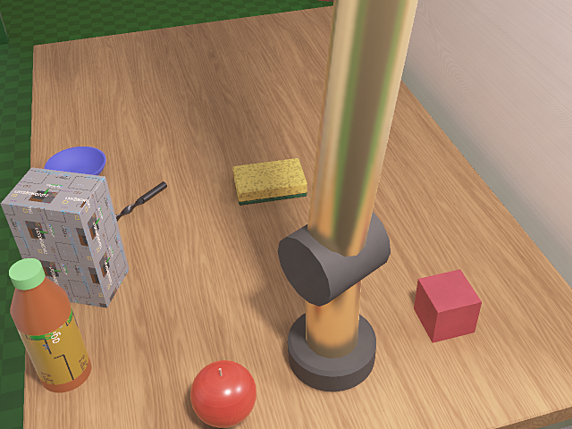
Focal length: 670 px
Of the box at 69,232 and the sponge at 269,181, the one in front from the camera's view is the box.
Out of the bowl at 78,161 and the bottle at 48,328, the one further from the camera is the bowl.
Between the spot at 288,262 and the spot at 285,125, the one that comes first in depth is the spot at 288,262.
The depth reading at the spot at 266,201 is 97.2 cm.
